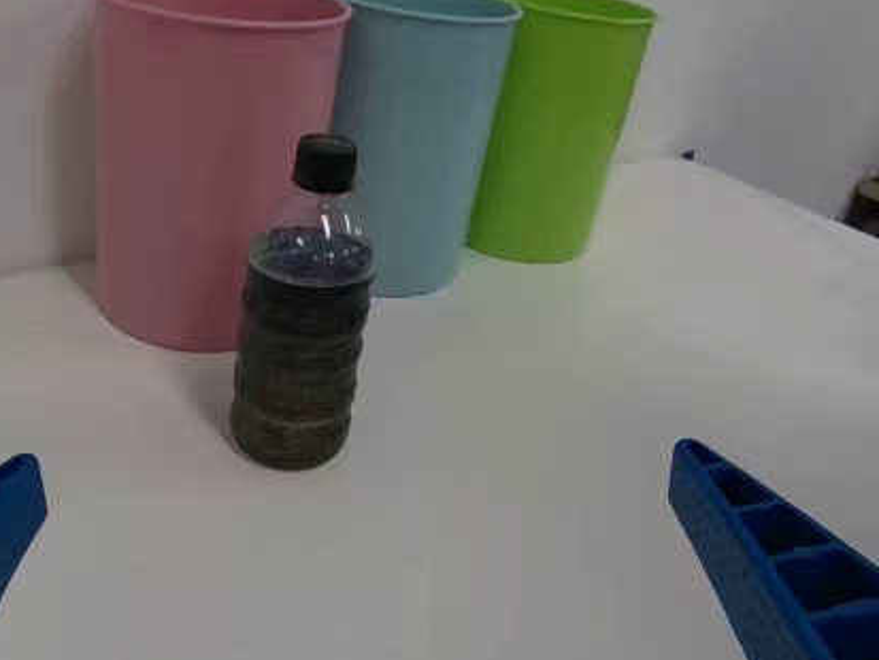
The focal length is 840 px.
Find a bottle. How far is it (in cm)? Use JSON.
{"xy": [303, 320], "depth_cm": 42.0}
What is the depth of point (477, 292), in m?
0.685
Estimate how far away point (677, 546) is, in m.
0.438
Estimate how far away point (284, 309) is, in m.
0.419
